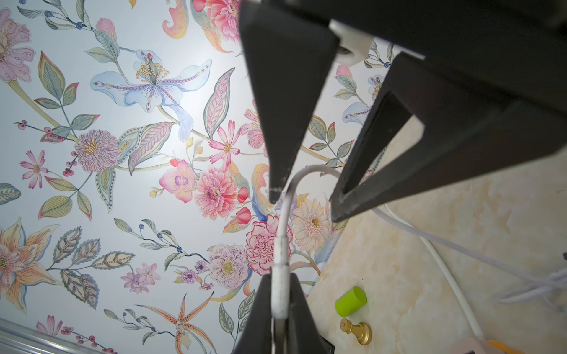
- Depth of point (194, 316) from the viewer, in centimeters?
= 53.7
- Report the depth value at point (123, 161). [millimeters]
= 469
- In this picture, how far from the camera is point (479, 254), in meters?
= 0.237
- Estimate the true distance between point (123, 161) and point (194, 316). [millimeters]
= 418
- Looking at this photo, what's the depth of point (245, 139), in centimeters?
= 49.5
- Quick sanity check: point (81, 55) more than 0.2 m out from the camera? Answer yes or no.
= yes
